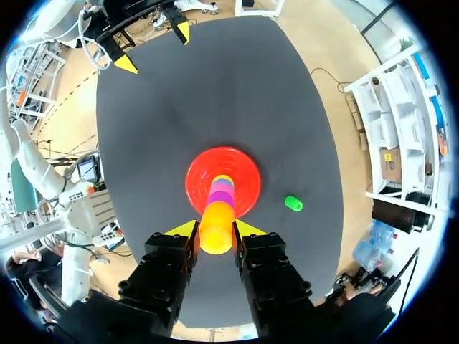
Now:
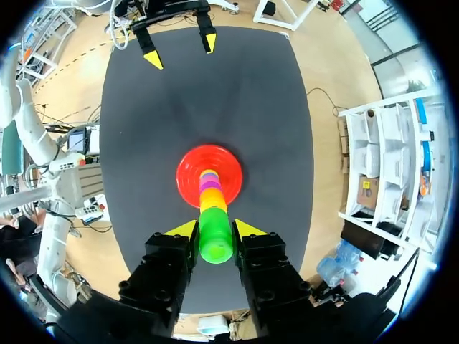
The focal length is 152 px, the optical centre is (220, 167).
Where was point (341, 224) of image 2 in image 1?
[370, 204]
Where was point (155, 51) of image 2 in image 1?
[125, 56]
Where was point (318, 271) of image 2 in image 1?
[355, 257]
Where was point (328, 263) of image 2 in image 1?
[363, 247]
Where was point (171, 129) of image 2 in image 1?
[171, 138]
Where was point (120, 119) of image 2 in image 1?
[118, 139]
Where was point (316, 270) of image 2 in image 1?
[352, 256]
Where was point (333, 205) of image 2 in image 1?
[359, 186]
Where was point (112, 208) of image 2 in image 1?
[127, 232]
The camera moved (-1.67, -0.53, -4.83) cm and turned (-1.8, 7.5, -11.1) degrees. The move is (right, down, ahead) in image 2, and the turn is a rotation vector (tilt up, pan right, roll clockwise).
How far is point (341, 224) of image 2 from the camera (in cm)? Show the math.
In image 1: (370, 204)
Lens distortion: too large to triangulate
Depth by eye ≈ 126.0 cm
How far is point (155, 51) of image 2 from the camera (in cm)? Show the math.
In image 1: (125, 56)
Lens distortion: too large to triangulate
Depth by eye ≈ 16.3 cm
